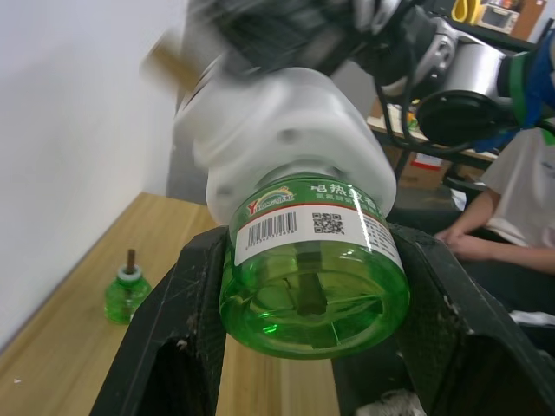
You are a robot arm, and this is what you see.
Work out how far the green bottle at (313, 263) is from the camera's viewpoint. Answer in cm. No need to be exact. Looks like 6 cm.
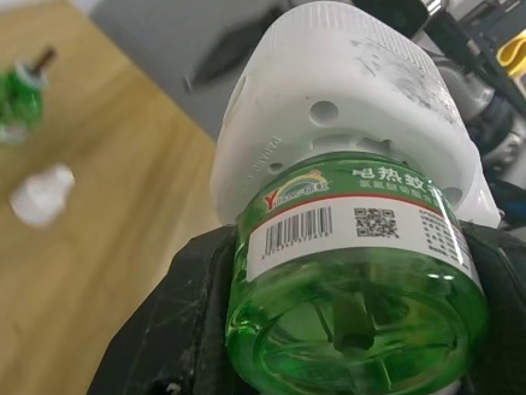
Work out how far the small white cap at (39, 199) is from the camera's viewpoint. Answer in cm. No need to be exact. Looks like 32 cm.
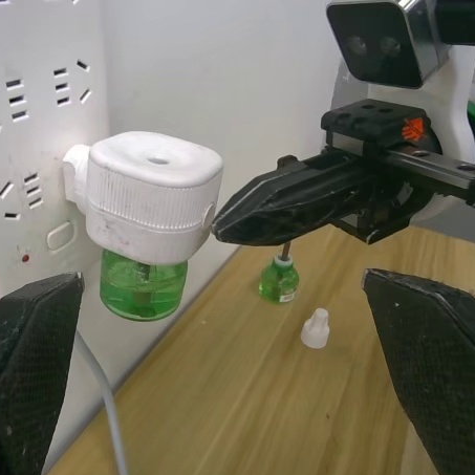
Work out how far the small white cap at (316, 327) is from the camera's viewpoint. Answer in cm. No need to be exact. Looks like 43 cm.
